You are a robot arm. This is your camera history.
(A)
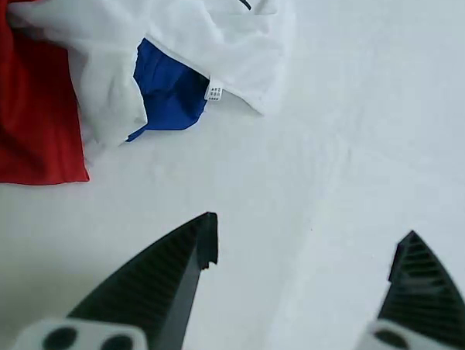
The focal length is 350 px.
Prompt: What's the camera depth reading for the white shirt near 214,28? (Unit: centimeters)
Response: 28 centimetres from the camera.

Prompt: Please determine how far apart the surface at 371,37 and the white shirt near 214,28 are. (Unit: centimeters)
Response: Best guess: 13 centimetres.

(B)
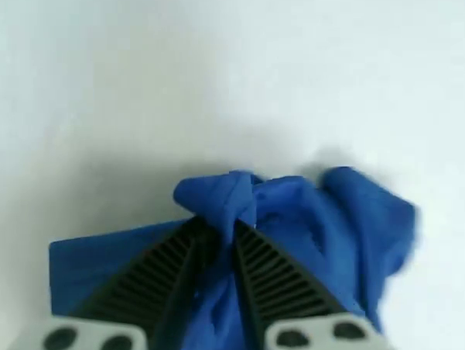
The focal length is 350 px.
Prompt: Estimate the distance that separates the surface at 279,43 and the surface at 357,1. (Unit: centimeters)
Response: They're about 5 centimetres apart.

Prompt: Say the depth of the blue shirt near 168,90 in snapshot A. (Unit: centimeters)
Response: I'd say 26 centimetres.

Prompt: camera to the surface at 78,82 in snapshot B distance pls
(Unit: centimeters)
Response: Looks like 17 centimetres.

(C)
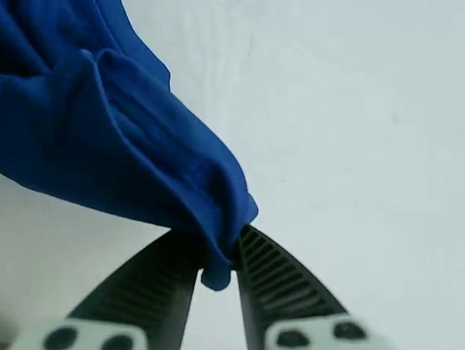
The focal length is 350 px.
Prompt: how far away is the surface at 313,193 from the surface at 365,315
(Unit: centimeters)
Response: My estimate is 10 centimetres.

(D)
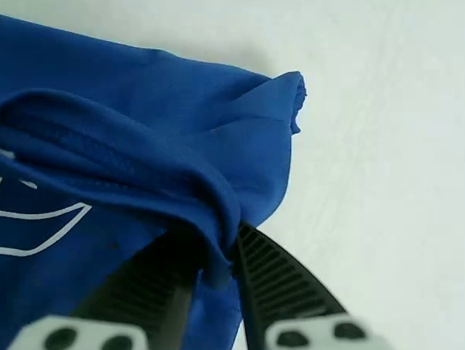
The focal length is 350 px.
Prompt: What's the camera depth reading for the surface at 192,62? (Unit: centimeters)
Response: Around 17 centimetres.

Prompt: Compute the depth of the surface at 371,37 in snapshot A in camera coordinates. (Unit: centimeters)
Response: Somewhere near 29 centimetres.

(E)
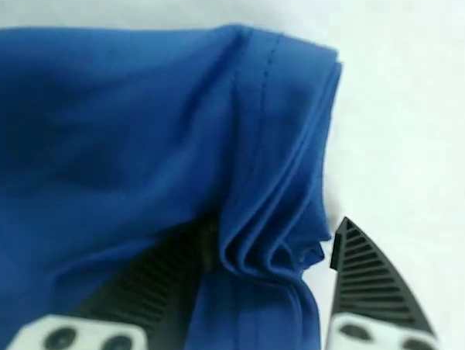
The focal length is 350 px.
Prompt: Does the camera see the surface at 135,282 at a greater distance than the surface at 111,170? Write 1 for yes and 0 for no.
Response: 0

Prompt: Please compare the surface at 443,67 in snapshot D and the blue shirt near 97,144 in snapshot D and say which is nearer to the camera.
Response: Should be the blue shirt near 97,144 in snapshot D.

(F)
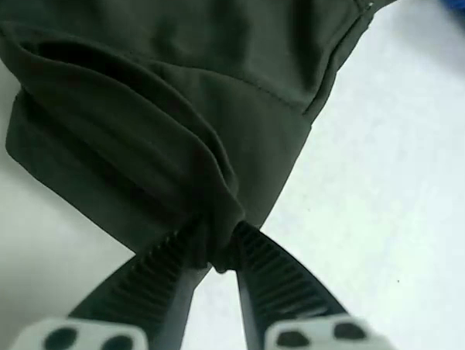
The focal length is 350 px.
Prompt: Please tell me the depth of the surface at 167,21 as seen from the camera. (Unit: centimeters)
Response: I'd say 16 centimetres.

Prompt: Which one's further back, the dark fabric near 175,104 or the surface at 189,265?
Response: Probably the dark fabric near 175,104.

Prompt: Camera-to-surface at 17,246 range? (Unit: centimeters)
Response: The surface at 17,246 sits about 16 centimetres away.

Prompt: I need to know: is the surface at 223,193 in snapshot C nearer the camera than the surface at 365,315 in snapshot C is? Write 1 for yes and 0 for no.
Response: 1

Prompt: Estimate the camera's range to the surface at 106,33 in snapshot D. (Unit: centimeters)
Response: Looks like 18 centimetres.

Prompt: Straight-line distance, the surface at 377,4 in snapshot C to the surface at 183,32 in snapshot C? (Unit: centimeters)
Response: Approximately 14 centimetres.

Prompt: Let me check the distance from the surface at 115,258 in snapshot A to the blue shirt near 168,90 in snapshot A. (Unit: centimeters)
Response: Looks like 13 centimetres.

